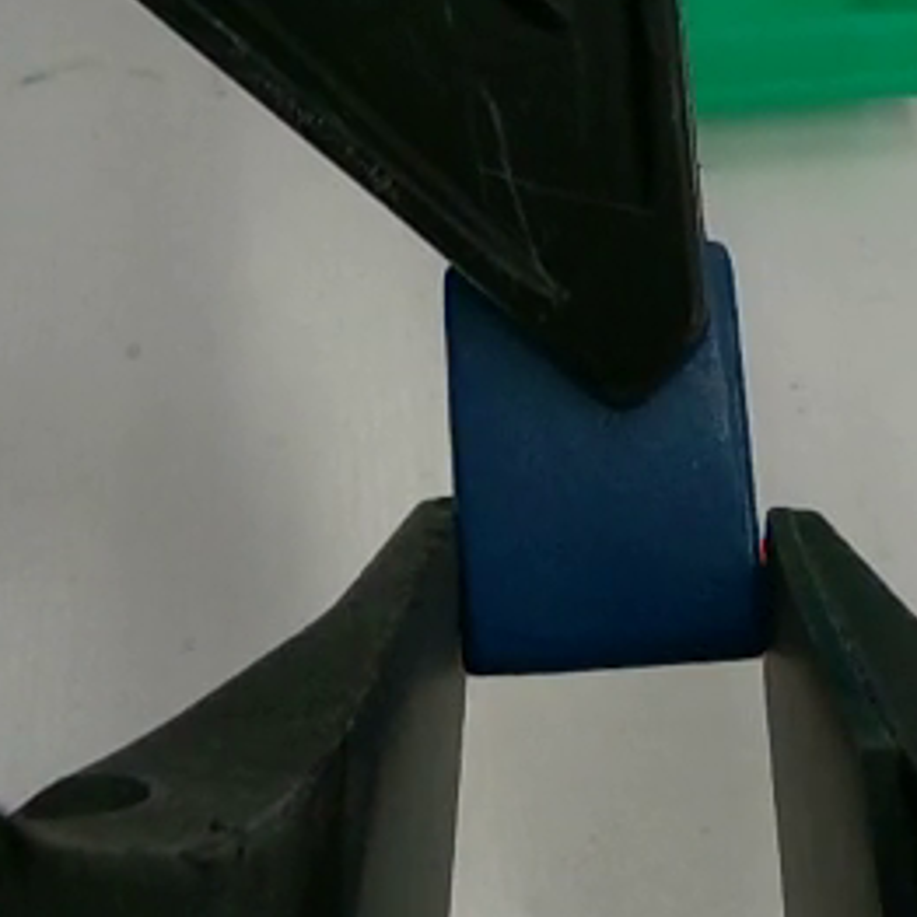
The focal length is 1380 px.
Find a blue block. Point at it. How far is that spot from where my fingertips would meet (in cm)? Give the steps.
Where the fingertips would meet: at (627, 503), depth ~ 14.9 cm
Blue block: at (607, 526), depth ~ 13.5 cm
Ahead = object depth - fingertip depth = 13.5 - 14.9 = -1.4 cm
Right of the fingertips ~ -0.2 cm
Down from the fingertips ~ 0.1 cm
Straight-line distance = sqrt(ahead**2 + right**2 + down**2) = sqrt((-1.4)**2 + (-0.2)**2 + 0.1**2) = 1.4 cm
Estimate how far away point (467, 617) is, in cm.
12.9
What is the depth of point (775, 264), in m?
0.449
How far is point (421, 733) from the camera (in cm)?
10.5
